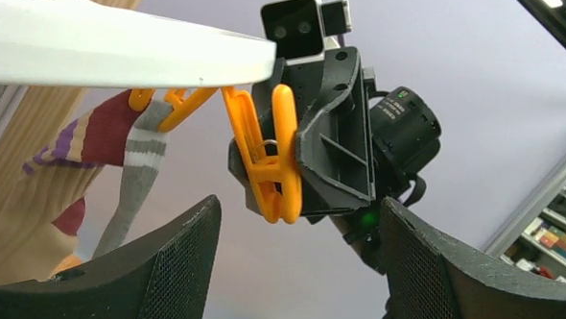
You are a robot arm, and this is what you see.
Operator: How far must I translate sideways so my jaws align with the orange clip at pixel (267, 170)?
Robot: left: 1.3 cm
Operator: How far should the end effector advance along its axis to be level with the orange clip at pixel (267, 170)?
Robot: 1.3 cm
